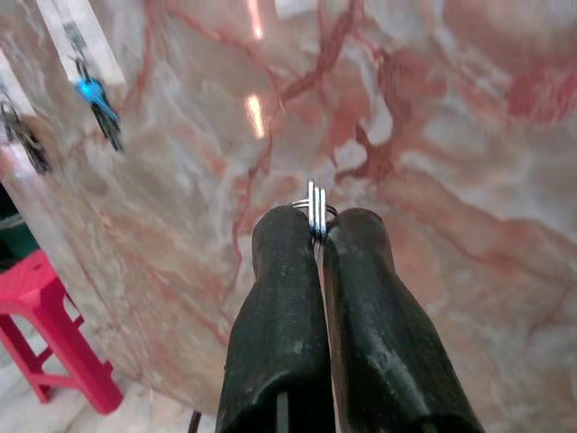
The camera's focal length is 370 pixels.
The spot at 110,327 lies at roughly 75.6 centimetres from the camera.
The spot at 480,13 sits 21.4 centimetres from the camera.
The distance from the camera to the spot at 70,244 exceeds that to the spot at 50,52 by 23.3 centimetres.
The camera sees the spot at 360,76 at a depth of 26.4 centimetres.
Looking at the spot at 417,273 and the spot at 520,100, the one further back is the spot at 417,273.
The distance of the spot at 520,100 from the spot at 360,76 is about 10.5 centimetres.
